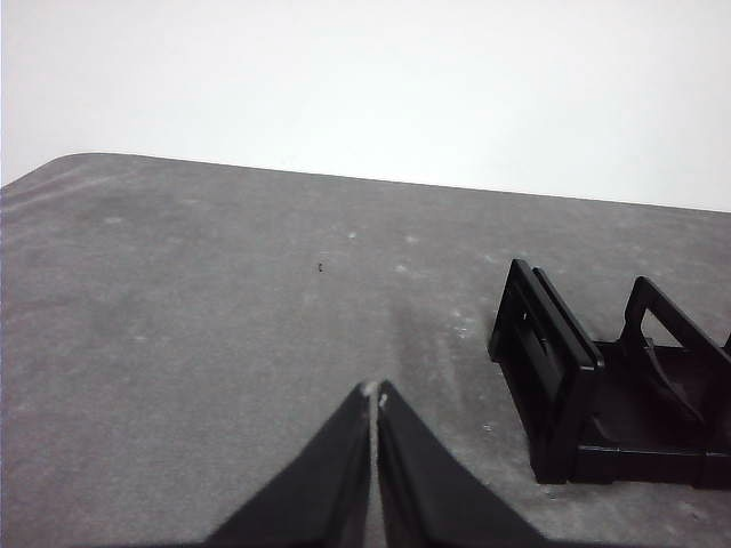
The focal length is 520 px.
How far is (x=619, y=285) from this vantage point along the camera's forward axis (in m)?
0.505

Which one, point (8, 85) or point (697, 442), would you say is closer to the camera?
point (697, 442)

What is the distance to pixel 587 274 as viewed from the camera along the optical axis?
1.702 feet

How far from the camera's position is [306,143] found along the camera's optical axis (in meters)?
0.694

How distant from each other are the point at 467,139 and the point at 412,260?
10.46 inches

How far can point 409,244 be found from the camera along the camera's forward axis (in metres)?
0.538

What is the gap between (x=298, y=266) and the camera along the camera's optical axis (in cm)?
46.9

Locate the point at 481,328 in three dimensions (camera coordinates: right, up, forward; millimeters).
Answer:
(85, -43, 411)

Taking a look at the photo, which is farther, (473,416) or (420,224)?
(420,224)

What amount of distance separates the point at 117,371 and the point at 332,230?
0.277 m

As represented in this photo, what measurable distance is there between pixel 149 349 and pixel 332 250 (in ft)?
0.687

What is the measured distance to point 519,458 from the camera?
29.5 centimetres

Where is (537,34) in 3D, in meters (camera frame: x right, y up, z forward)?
(0.199, 0.292, 0.635)

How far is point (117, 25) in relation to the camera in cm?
62.6

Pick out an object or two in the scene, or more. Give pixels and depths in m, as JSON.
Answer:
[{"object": "rack", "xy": [595, 387], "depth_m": 0.251}]

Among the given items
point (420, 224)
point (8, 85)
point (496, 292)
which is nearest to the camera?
point (496, 292)

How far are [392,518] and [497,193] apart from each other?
65.9 centimetres

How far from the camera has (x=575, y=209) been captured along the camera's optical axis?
0.691m
